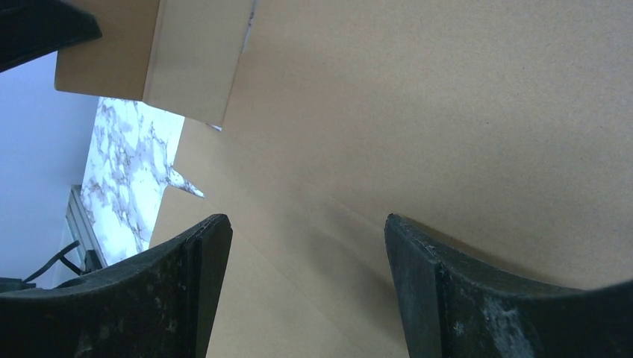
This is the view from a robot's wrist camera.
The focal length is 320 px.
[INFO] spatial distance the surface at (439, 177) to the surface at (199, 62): 20 cm
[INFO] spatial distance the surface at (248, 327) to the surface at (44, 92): 55 cm
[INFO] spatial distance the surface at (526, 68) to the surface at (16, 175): 73 cm
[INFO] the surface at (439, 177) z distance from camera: 14 cm
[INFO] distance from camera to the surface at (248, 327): 22 cm
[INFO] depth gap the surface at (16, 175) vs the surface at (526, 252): 43 cm
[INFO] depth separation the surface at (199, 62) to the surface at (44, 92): 27 cm
